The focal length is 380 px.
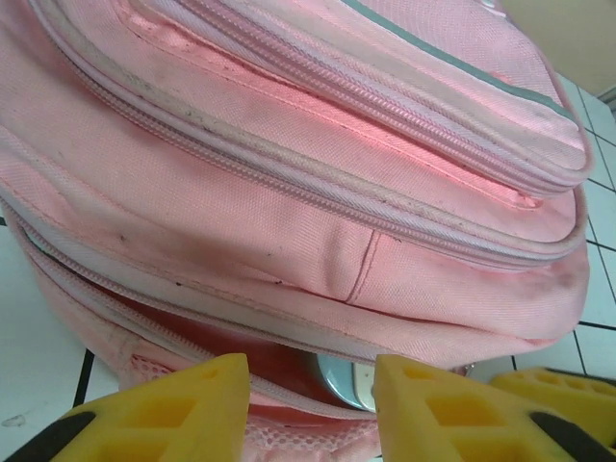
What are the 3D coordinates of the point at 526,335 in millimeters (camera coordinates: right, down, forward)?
(88, 41, 150)

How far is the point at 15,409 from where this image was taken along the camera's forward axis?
0.151 metres

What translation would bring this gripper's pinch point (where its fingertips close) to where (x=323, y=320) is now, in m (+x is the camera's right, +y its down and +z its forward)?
(0.004, -0.006, 0.032)

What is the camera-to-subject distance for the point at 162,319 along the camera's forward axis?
128 mm

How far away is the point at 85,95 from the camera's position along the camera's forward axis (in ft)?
0.361

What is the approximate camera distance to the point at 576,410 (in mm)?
178

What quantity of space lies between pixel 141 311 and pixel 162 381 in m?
0.054

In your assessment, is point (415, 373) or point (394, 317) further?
point (394, 317)

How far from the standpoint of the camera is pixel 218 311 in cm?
11.5

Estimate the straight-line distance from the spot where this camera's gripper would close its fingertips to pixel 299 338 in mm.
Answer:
29

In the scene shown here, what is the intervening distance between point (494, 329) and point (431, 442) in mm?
103

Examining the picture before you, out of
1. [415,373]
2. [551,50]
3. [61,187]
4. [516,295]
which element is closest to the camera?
[415,373]

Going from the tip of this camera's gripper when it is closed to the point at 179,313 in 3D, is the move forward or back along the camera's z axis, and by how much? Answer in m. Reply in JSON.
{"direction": "forward", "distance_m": 0.020}

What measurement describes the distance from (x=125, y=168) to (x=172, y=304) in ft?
0.136

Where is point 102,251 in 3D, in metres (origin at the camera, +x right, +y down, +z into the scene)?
(-0.058, 0.005, 0.108)

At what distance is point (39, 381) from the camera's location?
158 millimetres

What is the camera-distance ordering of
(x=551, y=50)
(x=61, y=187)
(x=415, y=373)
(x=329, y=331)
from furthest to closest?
1. (x=551, y=50)
2. (x=329, y=331)
3. (x=61, y=187)
4. (x=415, y=373)

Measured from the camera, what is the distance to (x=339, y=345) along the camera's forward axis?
0.414ft

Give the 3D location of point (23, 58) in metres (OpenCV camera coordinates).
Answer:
(-0.082, -0.051, 0.110)

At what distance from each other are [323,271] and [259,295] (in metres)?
0.024

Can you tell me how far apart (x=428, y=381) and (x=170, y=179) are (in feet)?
0.284

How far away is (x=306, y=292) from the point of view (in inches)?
4.97

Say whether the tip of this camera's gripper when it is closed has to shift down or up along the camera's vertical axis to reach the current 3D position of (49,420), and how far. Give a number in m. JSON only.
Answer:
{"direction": "down", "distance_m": 0.043}

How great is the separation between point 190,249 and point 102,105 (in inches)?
1.91

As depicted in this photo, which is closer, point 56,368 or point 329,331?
point 329,331

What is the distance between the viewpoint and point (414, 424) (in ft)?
0.203

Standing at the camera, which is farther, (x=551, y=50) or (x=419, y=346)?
(x=551, y=50)
